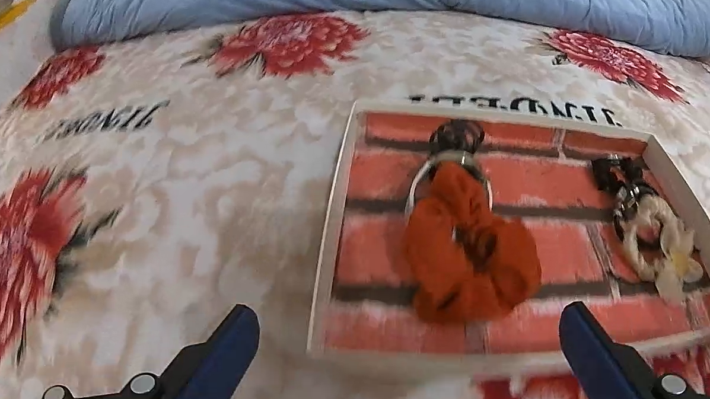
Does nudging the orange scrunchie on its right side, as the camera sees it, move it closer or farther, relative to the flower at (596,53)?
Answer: farther
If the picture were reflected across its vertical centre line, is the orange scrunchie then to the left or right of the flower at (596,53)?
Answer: right
